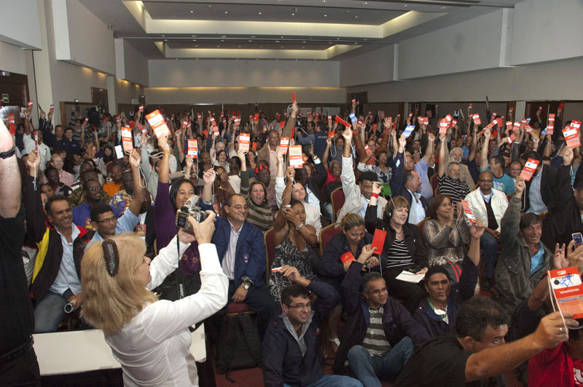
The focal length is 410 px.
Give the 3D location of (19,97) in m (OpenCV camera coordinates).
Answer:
(-5.20, -1.84, 7.84)

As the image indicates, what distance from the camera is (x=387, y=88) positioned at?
1772 cm

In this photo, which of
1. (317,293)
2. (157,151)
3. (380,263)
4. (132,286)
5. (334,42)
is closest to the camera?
(132,286)

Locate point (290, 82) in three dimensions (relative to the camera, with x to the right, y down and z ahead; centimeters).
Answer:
(-6, -568, 2097)

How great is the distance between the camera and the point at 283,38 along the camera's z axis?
14641 mm

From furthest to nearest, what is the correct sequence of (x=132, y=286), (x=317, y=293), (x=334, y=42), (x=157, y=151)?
(x=334, y=42) → (x=157, y=151) → (x=317, y=293) → (x=132, y=286)

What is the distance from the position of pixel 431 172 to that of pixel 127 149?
4.44 metres

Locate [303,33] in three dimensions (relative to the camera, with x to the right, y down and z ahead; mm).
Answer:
(429, -5703, 14633)

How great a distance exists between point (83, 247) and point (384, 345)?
228 cm

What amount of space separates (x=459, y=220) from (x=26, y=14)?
7.85 m

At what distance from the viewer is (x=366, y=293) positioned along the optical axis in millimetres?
2777

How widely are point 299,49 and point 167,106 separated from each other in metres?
7.06

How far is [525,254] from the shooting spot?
3.41 m

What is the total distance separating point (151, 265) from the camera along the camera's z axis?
198 centimetres

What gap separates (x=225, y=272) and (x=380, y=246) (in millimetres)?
1279

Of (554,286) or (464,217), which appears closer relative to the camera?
(554,286)

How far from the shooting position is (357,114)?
20.2m

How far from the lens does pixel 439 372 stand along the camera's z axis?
1585 millimetres

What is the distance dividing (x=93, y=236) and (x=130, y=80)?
13.6 meters

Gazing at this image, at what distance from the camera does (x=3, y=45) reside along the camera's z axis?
7.34m

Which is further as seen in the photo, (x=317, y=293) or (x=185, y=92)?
(x=185, y=92)

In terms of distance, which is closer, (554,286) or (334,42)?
(554,286)

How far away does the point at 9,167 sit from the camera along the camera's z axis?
146 centimetres
